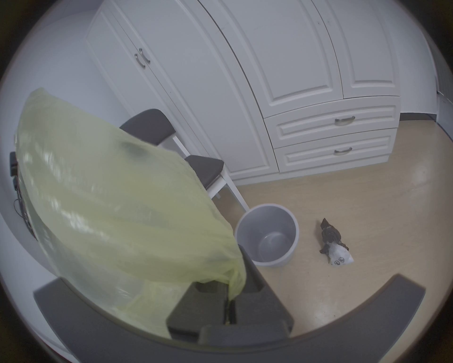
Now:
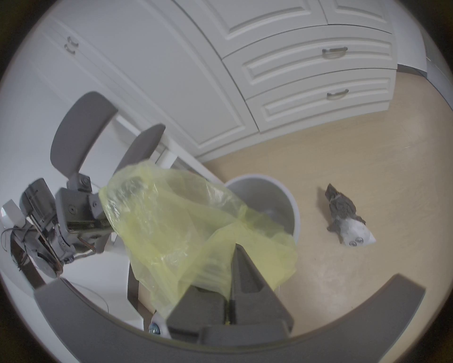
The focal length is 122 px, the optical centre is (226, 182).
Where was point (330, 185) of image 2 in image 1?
[324, 219]
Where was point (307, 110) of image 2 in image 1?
[318, 161]
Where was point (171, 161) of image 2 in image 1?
[222, 185]
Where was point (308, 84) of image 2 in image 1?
[320, 143]
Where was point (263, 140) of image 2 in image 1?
[281, 178]
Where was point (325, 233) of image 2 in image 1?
[317, 254]
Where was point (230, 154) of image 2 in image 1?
[253, 185]
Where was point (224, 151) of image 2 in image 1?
[248, 181]
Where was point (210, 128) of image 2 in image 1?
[243, 163]
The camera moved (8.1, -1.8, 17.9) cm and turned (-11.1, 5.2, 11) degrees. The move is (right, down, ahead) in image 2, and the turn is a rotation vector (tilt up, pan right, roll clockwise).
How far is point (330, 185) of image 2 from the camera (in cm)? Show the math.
Same point in image 1: (324, 219)
Lens distortion: too large to triangulate
Estimated depth: about 31.0 cm
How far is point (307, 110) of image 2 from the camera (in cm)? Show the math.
Same point in image 1: (318, 161)
Lens distortion: too large to triangulate
Estimated depth: about 43.5 cm
